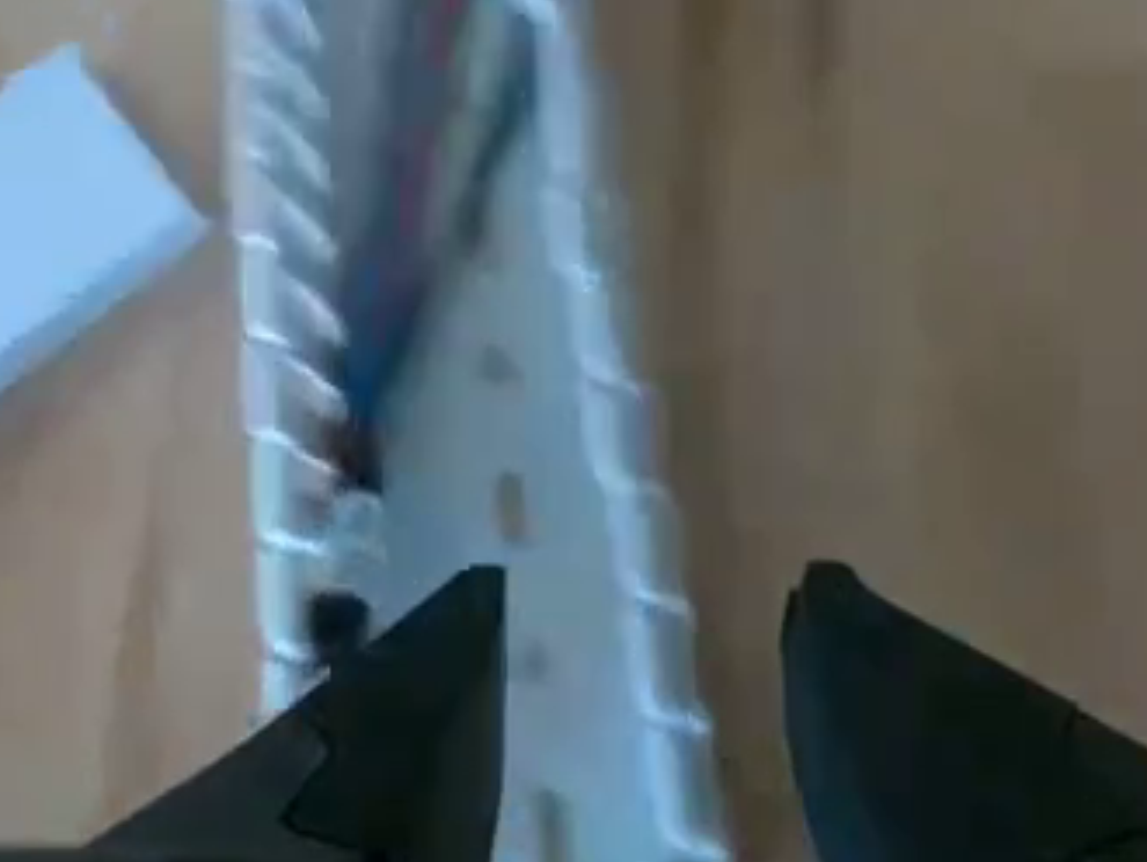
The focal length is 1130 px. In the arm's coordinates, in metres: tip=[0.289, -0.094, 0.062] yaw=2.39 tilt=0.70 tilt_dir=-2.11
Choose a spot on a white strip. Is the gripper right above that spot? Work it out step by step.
White strip: at (12, 231)
Where the gripper would land: (678, 696)
Gap right in the picture ≈ -0.124 m
Gap up in the picture ≈ 0.089 m
Picture right, in the arm's axes = (cos(yaw), sin(yaw)) = (cos(2.39), sin(2.39)) = (-0.731, 0.683)
Picture up, in the arm's axes = (-sin(yaw), cos(yaw)) = (-0.683, -0.731)
Move = gap right × picture right + gap up × picture up = -0.124 × (-0.731, 0.683) + 0.089 × (-0.683, -0.731) = (0.030, -0.150) m
Target = tip + move = (0.289, -0.094) + (0.030, -0.150) = (0.319, -0.244) m
Length of the move = √(0.030² + (-0.150)²) = 0.153 m
Lined up (within 0.02 m)? 0.153 ≥ 0.02, so no
